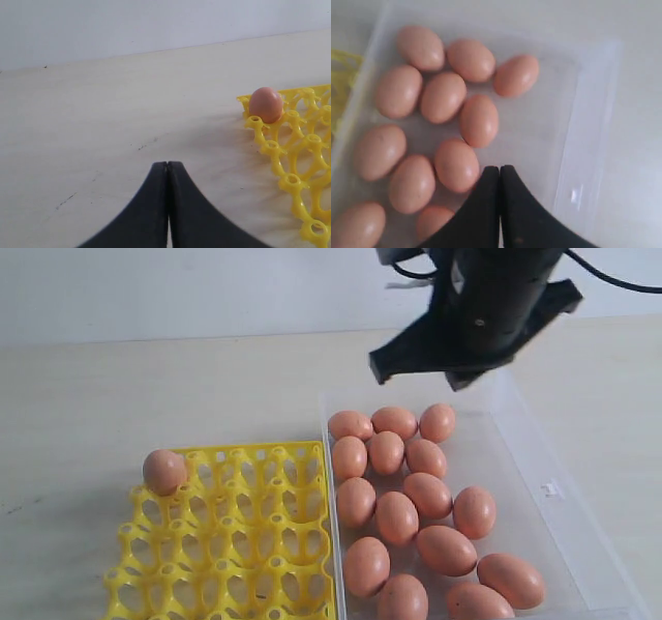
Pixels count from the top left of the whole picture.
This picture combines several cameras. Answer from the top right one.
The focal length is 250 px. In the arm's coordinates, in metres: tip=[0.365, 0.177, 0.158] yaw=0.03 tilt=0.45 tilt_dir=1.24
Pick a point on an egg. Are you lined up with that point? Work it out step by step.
Egg: pixel (456, 165)
Going straight down, the gripper lands at: (472, 156)
Error right in the picture ≈ -0.015 m
Error up in the picture ≈ -0.008 m
Picture right, in the arm's axes = (cos(yaw), sin(yaw)) = (cos(0.03), sin(0.03)) = (1.000, 0.030)
Picture up, in the arm's axes = (-sin(yaw), cos(yaw)) = (-0.030, 1.000)
Move = error right * picture right + error up * picture up = -0.015 * (1.000, 0.030) + (-0.008) * (-0.030, 1.000) = (-0.015, -0.008) m
New position = tip + move = (0.365, 0.177) + (-0.015, -0.008) = (0.350, 0.169) m
Distance to move = sqrt((-0.015)^2 + (-0.008)^2) = 0.017 m
Lined up (within 0.02 m)? 0.017 < 0.02, so yes
